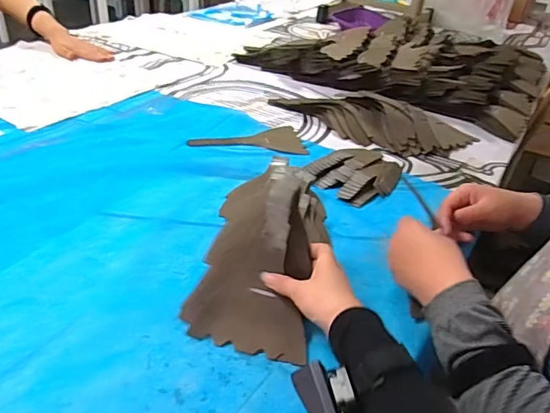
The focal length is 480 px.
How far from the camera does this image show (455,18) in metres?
1.680

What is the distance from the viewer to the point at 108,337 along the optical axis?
483 millimetres

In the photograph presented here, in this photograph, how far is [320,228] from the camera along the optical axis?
64.8cm

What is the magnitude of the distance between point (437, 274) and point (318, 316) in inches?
5.67

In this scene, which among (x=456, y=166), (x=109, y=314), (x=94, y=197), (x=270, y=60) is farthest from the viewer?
(x=270, y=60)

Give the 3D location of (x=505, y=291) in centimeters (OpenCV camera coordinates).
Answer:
(29.0, 10.9, 59.9)

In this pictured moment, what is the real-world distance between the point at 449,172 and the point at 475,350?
0.472m

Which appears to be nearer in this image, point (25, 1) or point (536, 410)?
point (536, 410)

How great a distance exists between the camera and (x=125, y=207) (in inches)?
27.01

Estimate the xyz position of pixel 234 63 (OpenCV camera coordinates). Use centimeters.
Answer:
(-10.6, -35.4, 123.5)

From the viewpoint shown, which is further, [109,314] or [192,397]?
[109,314]

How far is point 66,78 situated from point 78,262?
0.649 meters

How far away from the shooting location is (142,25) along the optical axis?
147.3cm

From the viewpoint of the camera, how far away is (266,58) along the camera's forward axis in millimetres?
1201

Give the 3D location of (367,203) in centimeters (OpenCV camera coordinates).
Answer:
(14.1, -0.2, 74.1)

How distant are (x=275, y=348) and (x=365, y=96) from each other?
612mm

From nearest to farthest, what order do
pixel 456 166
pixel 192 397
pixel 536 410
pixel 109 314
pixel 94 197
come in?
pixel 536 410 → pixel 192 397 → pixel 109 314 → pixel 94 197 → pixel 456 166

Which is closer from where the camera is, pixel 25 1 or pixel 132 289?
pixel 132 289

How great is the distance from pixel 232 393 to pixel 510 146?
2.522 ft

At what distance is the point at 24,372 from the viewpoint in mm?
440

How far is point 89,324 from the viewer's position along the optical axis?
1.615 ft

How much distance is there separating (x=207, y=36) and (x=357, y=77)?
53.8 centimetres

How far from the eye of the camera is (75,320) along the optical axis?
495 mm
